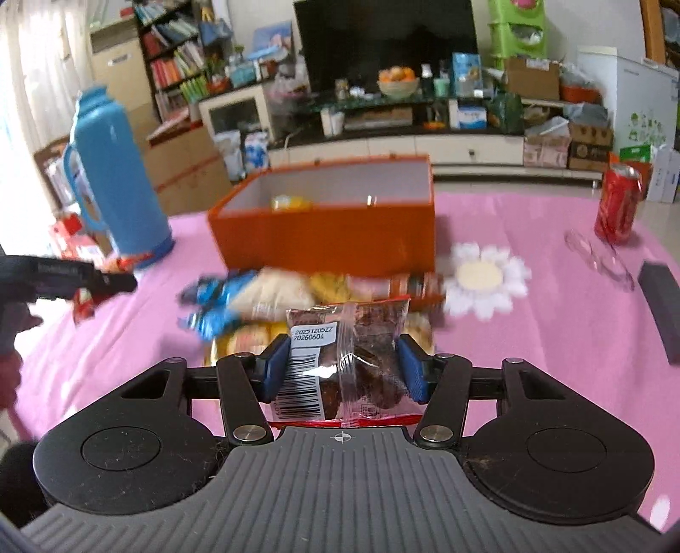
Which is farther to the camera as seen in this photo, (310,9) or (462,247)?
(310,9)

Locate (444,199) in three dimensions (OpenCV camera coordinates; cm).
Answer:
(17.6, -12.1, 54.6)

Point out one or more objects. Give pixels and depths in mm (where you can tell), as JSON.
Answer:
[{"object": "red can", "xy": [616, 204]}, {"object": "orange box", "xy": [332, 238], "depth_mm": 360}, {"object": "barcode label", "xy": [301, 386], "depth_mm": 114}, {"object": "clear glass dish", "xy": [595, 260]}, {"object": "dark block", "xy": [663, 311]}]

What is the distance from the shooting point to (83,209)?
1.497 feet

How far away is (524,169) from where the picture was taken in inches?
55.04

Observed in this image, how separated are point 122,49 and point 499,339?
9.485ft

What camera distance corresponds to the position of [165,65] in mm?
1762

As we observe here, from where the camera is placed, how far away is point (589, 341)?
249mm

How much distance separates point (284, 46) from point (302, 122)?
0.688 meters

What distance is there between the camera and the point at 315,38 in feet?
4.956

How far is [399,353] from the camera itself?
118 mm

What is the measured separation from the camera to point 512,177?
4.901ft

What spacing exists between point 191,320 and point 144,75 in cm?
259.1

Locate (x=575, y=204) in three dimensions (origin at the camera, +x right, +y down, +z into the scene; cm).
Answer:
(42.2, -11.5, 46.7)

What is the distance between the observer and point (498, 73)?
1407mm

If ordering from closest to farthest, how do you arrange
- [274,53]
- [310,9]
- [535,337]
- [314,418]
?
[314,418] < [535,337] < [310,9] < [274,53]

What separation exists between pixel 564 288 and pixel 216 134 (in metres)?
2.036

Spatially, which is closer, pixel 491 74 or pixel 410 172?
pixel 410 172
